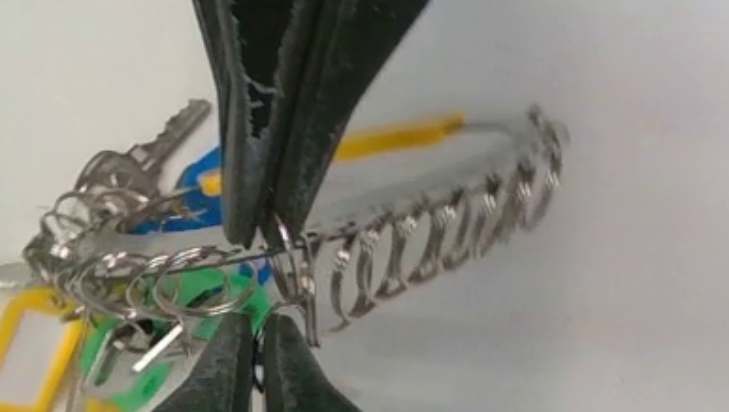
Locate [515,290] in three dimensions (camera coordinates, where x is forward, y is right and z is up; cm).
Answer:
(30.1, 5.3, -3.1)

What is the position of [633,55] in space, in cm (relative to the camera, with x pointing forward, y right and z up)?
(34.7, 10.8, 6.1)

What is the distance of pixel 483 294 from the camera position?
0.967 ft

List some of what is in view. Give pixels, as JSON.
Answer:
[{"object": "keyring", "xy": [413, 239]}]

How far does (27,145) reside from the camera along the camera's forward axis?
0.773ft

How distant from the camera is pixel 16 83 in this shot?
238 mm

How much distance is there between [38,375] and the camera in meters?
0.225

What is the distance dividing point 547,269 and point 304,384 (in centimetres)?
21.5

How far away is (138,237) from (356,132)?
0.289 ft

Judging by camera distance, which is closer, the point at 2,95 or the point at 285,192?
the point at 285,192

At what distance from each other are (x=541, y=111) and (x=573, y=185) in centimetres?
3.1

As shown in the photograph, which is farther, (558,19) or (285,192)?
(558,19)

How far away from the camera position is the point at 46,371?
0.226 m

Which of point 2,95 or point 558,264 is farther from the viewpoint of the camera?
point 558,264

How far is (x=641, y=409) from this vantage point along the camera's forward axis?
1.034ft

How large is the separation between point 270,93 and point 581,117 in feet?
0.751

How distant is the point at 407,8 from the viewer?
115mm

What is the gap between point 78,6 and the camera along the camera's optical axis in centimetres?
25.1
